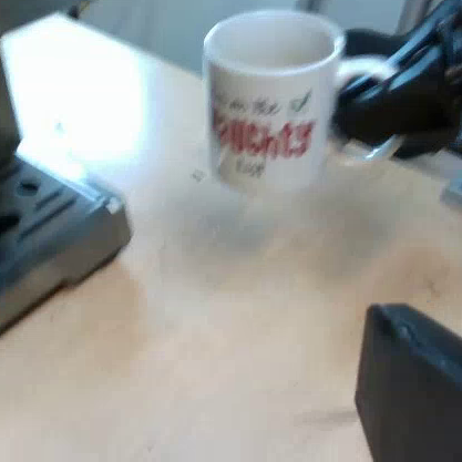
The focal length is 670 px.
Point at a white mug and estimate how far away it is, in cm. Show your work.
Location: (278, 117)
Edge pixels: (296, 11), (308, 185)
Size in pixels = √((308 - 296)² + (185 - 11)²) = 174 px
Physical size ≈ 11.2 cm
Distance = focal length × physical size / size in pixels = 670 × 11.2 / 174 = 43.1 cm
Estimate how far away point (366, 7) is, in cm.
131.3
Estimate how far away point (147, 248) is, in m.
0.57
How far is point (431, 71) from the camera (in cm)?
37.1
